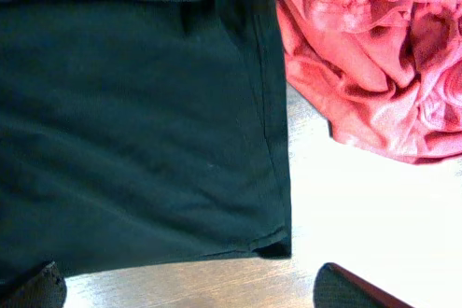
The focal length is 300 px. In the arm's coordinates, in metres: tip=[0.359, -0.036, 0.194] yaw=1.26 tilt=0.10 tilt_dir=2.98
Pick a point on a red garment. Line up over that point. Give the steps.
Red garment: pixel (387, 59)
Spot straight below the gripper: (193, 134)
Offset right in the picture: about 0.142 m
Offset up in the picture: about 0.068 m
Picture right, in the arm's axes = (cos(yaw), sin(yaw)) = (cos(1.26), sin(1.26)) = (0.306, 0.952)
Picture up, in the arm's axes = (-sin(yaw), cos(yaw)) = (-0.952, 0.306)
Move = offset right * picture right + offset up * picture up = 0.142 * (0.306, 0.952) + 0.068 * (-0.952, 0.306) = (-0.021, 0.156) m
Goal = tip + move = (0.359, -0.036) + (-0.021, 0.156) = (0.338, 0.120) m
Length of the move = sqrt((-0.021)^2 + 0.156^2) = 0.157 m
Lined up already (within 0.02 m)? 0.157 >= 0.02, so no
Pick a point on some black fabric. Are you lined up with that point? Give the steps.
Black fabric: pixel (91, 117)
Spot straight below the gripper: (193, 134)
Offset right in the picture: about -0.096 m
Offset up in the picture: about 0.017 m
Picture right, in the arm's axes = (cos(yaw), sin(yaw)) = (cos(1.26), sin(1.26)) = (0.306, 0.952)
Picture up, in the arm's axes = (-sin(yaw), cos(yaw)) = (-0.952, 0.306)
Move = offset right * picture right + offset up * picture up = -0.096 * (0.306, 0.952) + 0.017 * (-0.952, 0.306) = (-0.046, -0.086) m
Goal = tip + move = (0.359, -0.036) + (-0.046, -0.086) = (0.313, -0.122) m
Length of the move = sqrt((-0.046)^2 + (-0.086)^2) = 0.098 m
Lined up (within 0.02 m)? 0.098 >= 0.02, so no
